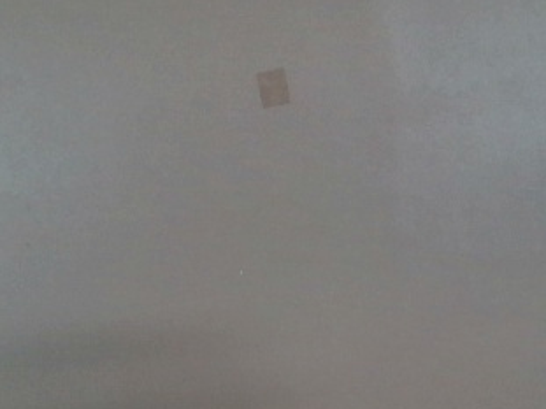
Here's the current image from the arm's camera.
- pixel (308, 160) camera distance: 23 in.
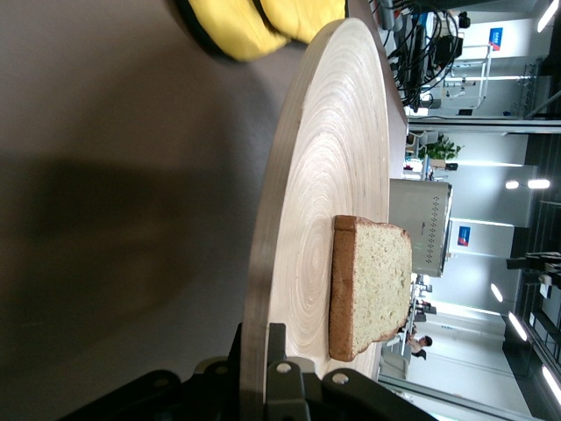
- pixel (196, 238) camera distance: 8 in.
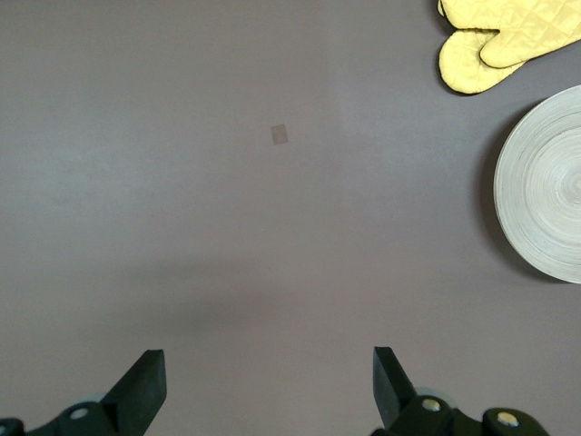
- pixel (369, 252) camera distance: 23 in.
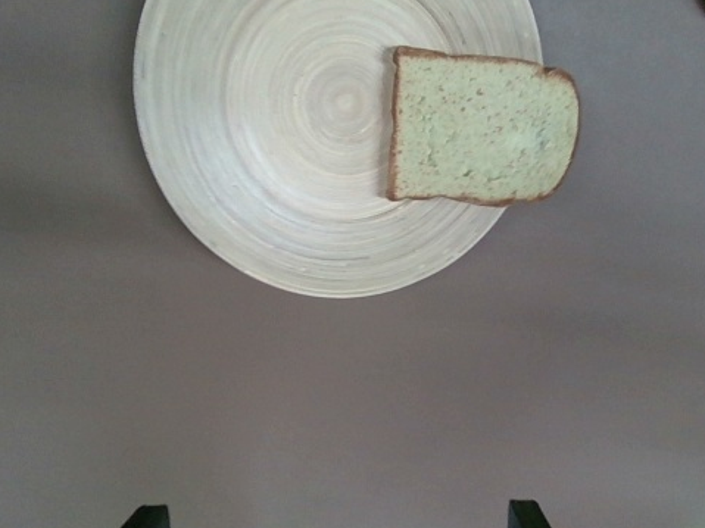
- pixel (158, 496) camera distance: 23 in.
